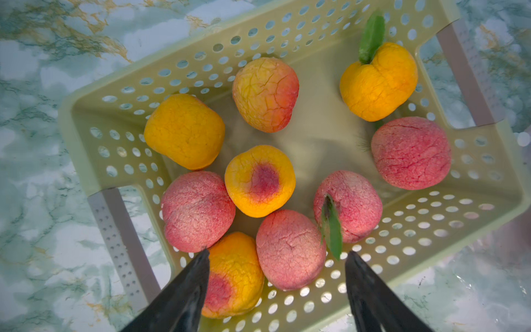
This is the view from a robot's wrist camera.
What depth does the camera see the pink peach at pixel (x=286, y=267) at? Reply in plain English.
Looking through the camera, the pink peach is about 6.2 inches away.
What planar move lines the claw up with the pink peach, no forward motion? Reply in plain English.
The sideways and vertical offset from the gripper's axis to the pink peach is 0.4 inches to the right and 2.4 inches down.
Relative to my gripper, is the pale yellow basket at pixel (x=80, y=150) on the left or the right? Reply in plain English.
The pale yellow basket is positioned to the gripper's left.
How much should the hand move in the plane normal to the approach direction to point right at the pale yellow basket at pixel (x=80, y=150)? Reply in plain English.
To center the pale yellow basket at pixel (x=80, y=150) on the tool axis, the gripper moves 5.2 inches to the left and 1.4 inches up.
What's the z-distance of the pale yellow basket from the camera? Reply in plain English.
Looking through the camera, the pale yellow basket is about 5.0 inches away.
